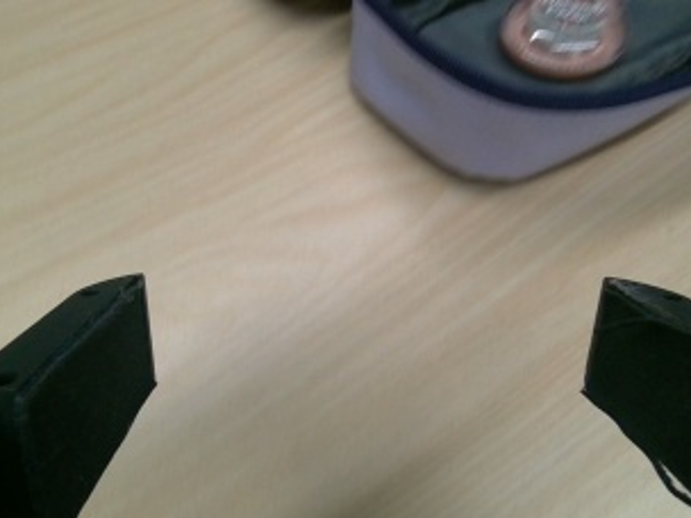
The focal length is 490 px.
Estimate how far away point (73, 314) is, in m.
0.079
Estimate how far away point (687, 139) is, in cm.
20.2
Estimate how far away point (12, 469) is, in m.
0.061
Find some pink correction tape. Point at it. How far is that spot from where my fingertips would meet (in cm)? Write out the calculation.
Where the fingertips would meet: at (370, 301), depth: about 11.2 cm
Pink correction tape: at (564, 35), depth: about 20.5 cm
Forward = object depth - fingertip depth = 20.5 - 11.2 = 9.3 cm
Right of the fingertips: about 9.1 cm
Down from the fingertips: about -10.6 cm
Distance = sqrt(forward^2 + right^2 + down^2) = sqrt(9.3^2 + 9.1^2 + (-10.6)^2) = 16.8 cm
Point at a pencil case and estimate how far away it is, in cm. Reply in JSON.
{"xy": [501, 123], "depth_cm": 16.4}
